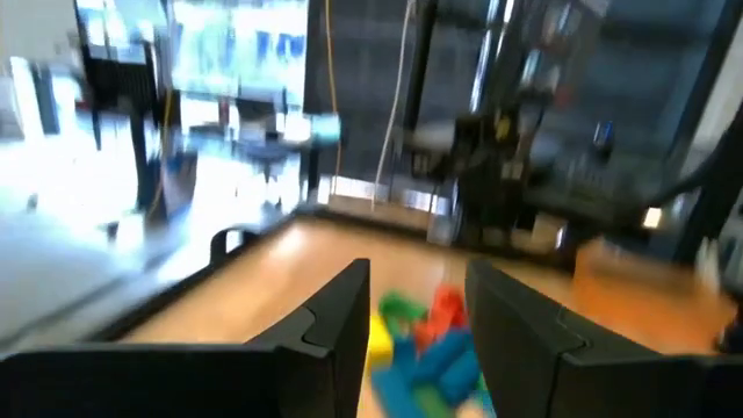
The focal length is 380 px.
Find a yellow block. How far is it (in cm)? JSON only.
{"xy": [380, 348], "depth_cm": 40.8}
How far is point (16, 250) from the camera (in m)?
2.315
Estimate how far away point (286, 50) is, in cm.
318.3
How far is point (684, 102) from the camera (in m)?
2.783
